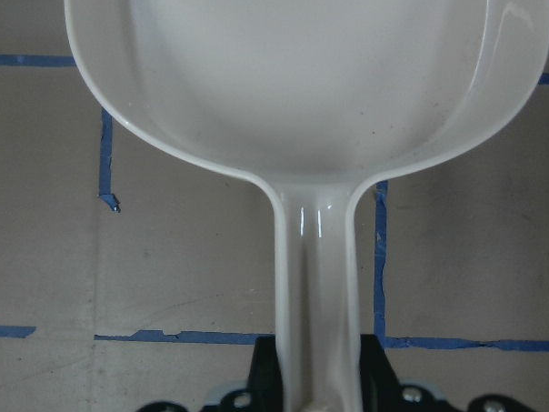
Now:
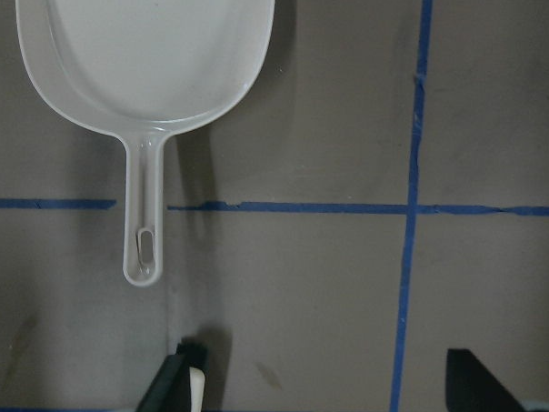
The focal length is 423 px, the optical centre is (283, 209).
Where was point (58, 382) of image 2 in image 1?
out of view
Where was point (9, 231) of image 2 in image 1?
out of view
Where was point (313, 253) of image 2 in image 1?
out of view
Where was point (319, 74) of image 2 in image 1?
hidden
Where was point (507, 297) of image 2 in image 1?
out of view
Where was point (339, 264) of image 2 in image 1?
out of view
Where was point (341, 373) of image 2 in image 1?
out of view
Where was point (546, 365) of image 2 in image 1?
out of view
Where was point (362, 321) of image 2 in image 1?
out of view
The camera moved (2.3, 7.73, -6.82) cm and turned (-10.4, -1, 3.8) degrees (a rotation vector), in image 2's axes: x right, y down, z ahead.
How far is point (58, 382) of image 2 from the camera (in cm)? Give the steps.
Match in image 1: out of view, so can't triangulate
Depth by eye ≈ 49.2 cm
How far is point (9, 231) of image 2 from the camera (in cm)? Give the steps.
Match in image 1: out of view, so can't triangulate
Depth by eye ≈ 46.0 cm
